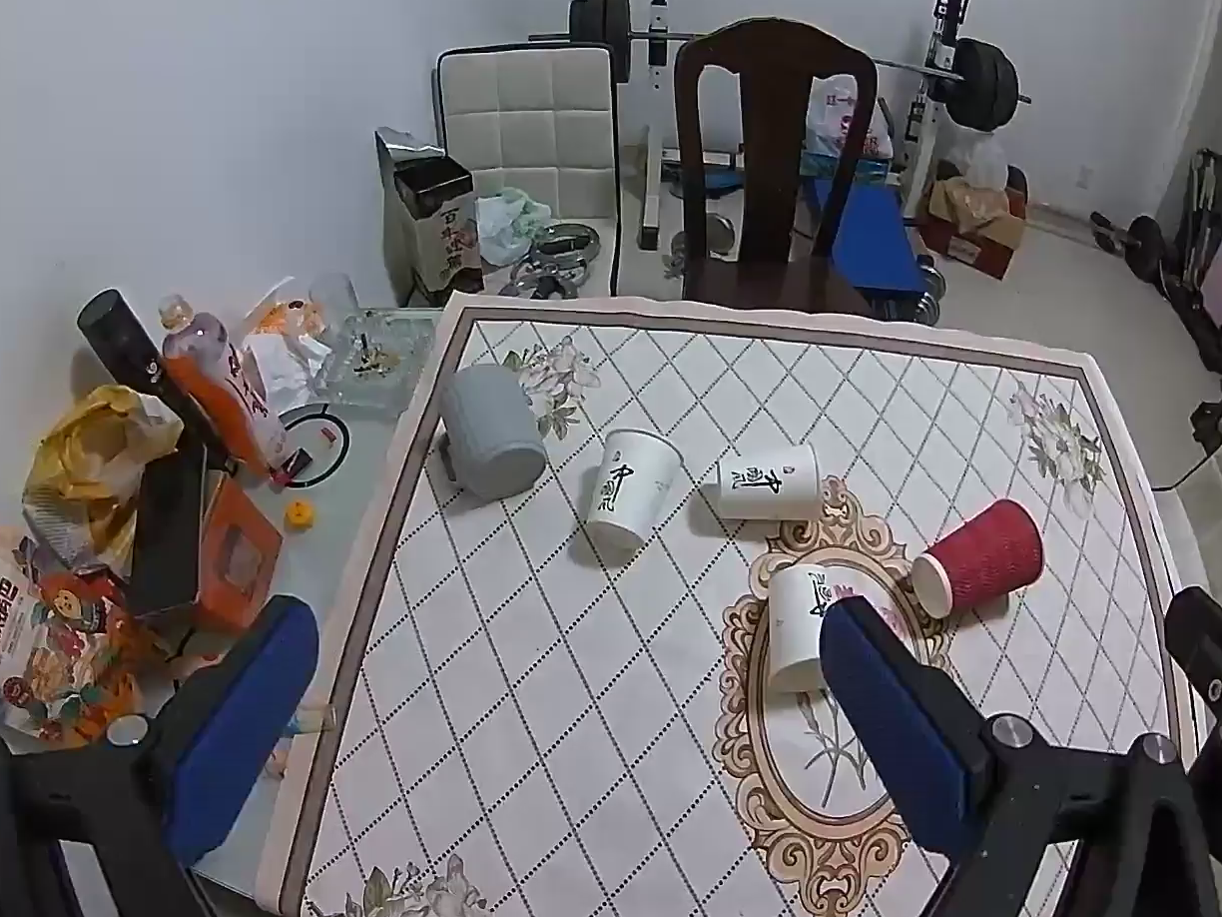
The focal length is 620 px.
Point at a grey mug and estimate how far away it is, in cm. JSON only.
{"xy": [492, 432], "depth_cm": 53.6}
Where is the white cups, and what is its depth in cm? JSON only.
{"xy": [630, 488], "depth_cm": 51.2}
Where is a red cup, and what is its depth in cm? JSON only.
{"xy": [981, 558], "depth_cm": 42.3}
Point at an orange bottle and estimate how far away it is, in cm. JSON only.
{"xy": [225, 388], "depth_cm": 52.0}
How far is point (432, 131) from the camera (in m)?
1.280
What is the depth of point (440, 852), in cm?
38.0
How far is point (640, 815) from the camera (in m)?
0.393
